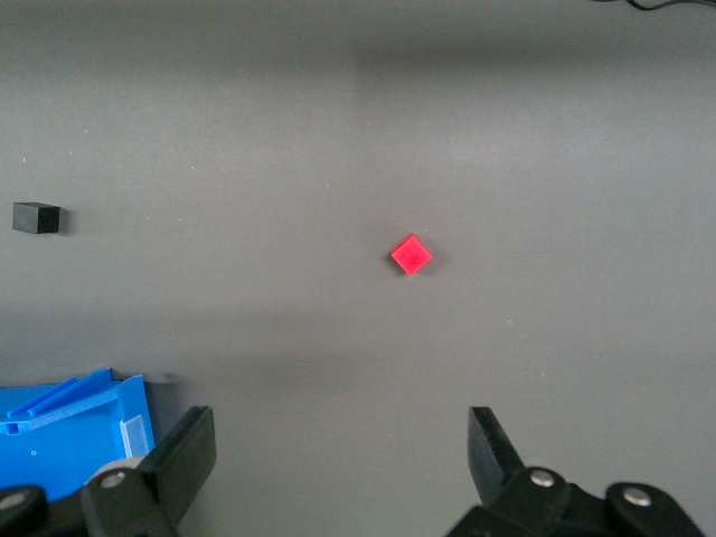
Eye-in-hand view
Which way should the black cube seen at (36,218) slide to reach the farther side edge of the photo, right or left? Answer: right
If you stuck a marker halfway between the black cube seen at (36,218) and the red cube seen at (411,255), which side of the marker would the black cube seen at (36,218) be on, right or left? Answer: left
